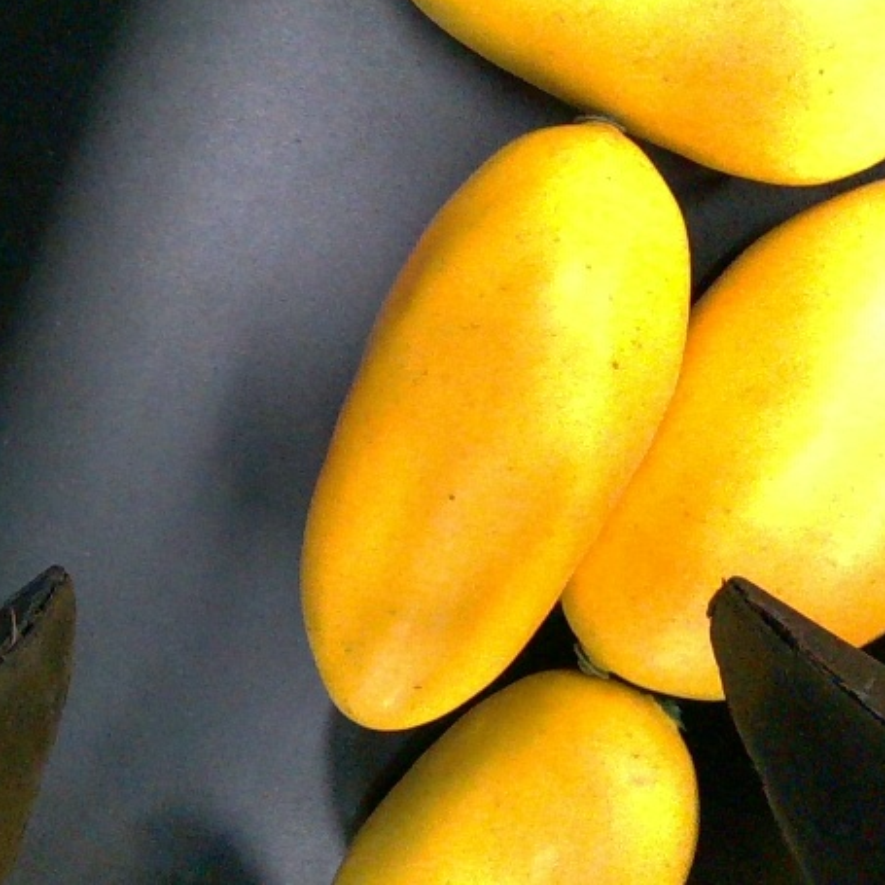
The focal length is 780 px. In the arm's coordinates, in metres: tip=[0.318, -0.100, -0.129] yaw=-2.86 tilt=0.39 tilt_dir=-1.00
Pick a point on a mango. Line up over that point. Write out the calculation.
Mango: at (502, 421)
Spot straight below the gripper: (396, 537)
Error right in the picture ≈ 0.015 m
Error up in the picture ≈ 0.021 m
Picture right, in the arm's axes = (cos(yaw), sin(yaw)) = (cos(-2.86), sin(-2.86)) = (-0.961, -0.278)
Picture up, in the arm's axes = (-sin(yaw), cos(yaw)) = (0.278, -0.961)
Move = error right × picture right + error up × picture up = 0.015 × (-0.961, -0.278) + 0.021 × (0.278, -0.961) = (-0.009, -0.024) m
Goal = tip + move = (0.318, -0.100) + (-0.009, -0.024) = (0.309, -0.124) m
Distance to move = √((-0.009)² + (-0.024)²) = 0.026 m
Lined up before moving (within 0.02 m)? 0.026 ≥ 0.02, so no
